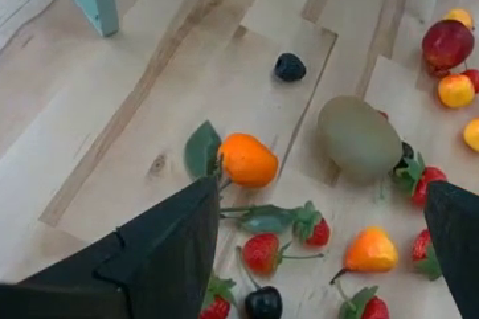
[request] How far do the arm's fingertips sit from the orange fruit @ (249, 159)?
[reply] 18.0 cm
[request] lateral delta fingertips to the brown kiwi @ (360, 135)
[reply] 4.5 cm right
